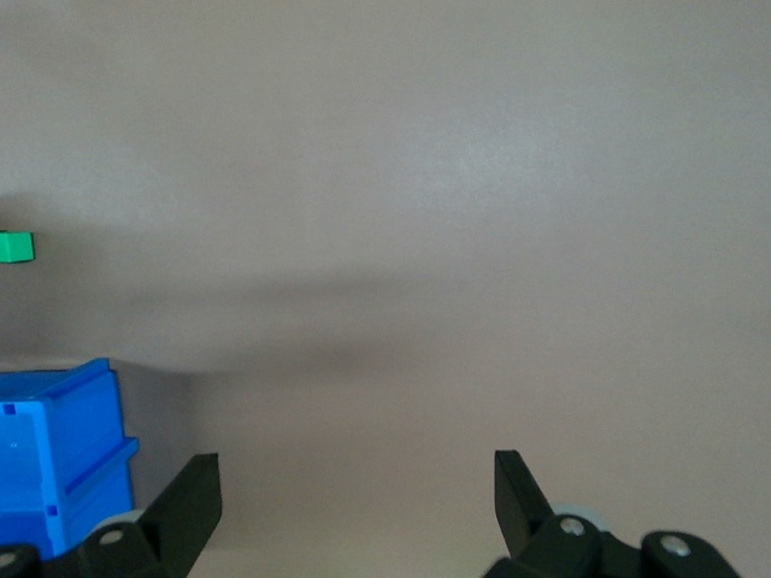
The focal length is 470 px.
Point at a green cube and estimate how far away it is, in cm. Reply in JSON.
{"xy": [16, 246], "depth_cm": 58.5}
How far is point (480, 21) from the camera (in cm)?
53.2
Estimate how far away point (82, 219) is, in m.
0.598
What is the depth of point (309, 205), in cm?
57.9
